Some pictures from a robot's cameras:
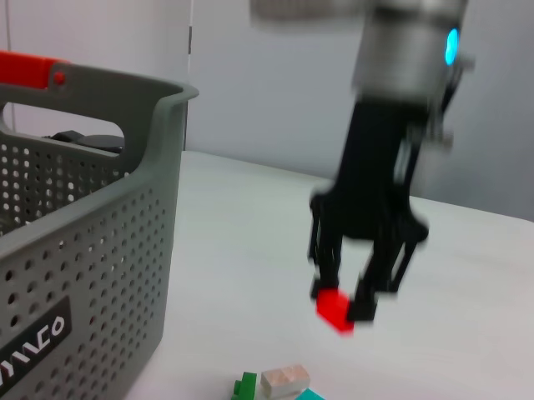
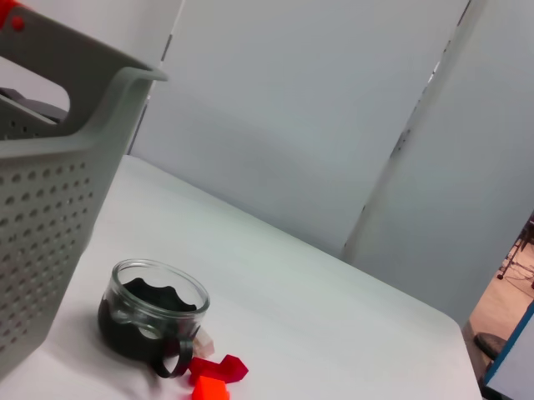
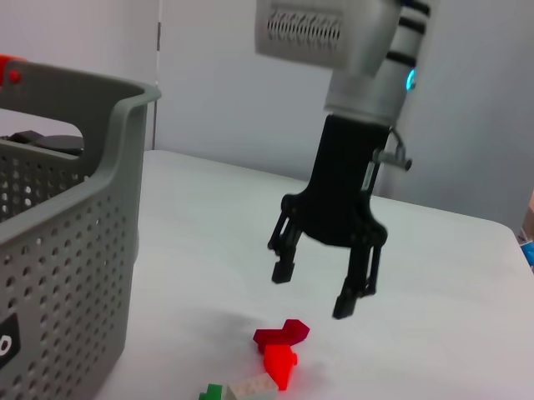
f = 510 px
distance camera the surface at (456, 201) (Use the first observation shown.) Roughly 84.6 cm.
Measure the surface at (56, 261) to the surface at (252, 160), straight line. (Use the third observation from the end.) My estimate is 68.5 cm.
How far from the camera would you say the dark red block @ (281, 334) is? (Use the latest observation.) It's roughly 41.2 cm from the lens.
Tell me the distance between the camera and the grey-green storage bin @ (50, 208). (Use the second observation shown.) I'd say 24.8 cm.
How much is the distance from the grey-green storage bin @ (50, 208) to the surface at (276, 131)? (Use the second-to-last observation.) ~59.6 cm
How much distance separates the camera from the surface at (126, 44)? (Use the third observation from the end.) The surface at (126, 44) sits about 72.3 cm away.
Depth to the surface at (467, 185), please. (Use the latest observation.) Maybe 83.0 cm.
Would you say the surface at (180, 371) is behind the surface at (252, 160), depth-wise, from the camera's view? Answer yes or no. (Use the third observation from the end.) no
